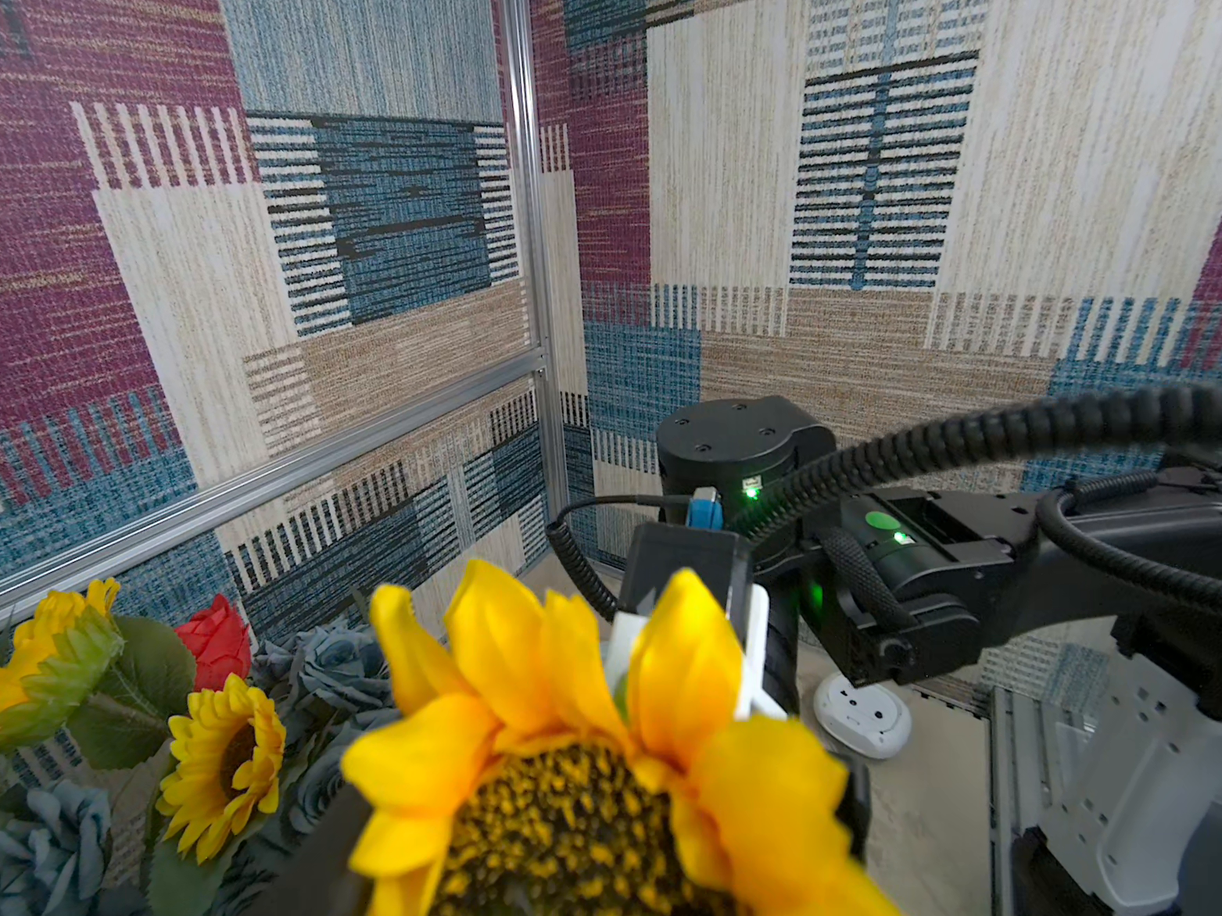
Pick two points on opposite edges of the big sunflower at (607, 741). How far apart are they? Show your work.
Real span ≈ 5.9 cm
Edges: (357, 741), (815, 741)
Span in pixels = 815 - 357 = 458 px
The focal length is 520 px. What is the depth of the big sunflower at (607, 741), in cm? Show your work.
Depth = focal length * real span / span in pixels = 520 * 5.9 / 458 = 6.7 cm
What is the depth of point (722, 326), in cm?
74.9
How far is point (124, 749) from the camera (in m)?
0.296
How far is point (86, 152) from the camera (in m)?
0.426
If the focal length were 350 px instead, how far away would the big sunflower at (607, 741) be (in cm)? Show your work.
Depth = focal length * real span / span in pixels = 350 * 5.9 / 458 = 4.5 cm
